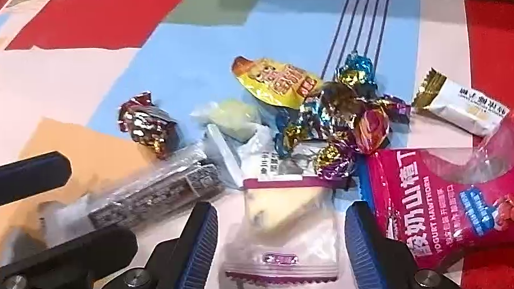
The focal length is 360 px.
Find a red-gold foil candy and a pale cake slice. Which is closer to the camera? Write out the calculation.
Red-gold foil candy: pixel (149, 124), depth ≈ 16.9 cm
Pale cake slice: pixel (284, 224), depth ≈ 13.4 cm
Depths: 13.4 < 16.9
Closer to the camera: pale cake slice
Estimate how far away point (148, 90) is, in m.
0.208
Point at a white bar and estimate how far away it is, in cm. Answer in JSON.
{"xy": [460, 109], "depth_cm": 14.2}
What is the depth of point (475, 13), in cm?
19.4
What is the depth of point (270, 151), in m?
0.149
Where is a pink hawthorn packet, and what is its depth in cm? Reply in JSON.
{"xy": [460, 201], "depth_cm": 10.4}
